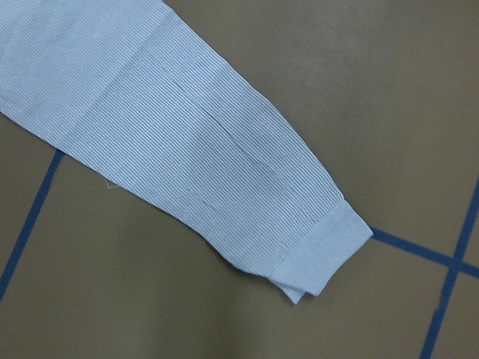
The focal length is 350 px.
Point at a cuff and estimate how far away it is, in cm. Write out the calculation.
Pixel: (340, 235)
Opposite edges: (286, 293), (358, 215)
Apparent size = √((358 − 286)² + (293 − 215)²) = 106 px
True size ≈ 10.2 cm
Distance from the camera = focal length × true size / apparent size = 350 × 10.2 / 106 = 33.7 cm
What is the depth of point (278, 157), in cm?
33.9
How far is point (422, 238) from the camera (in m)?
0.333
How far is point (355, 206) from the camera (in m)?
0.338
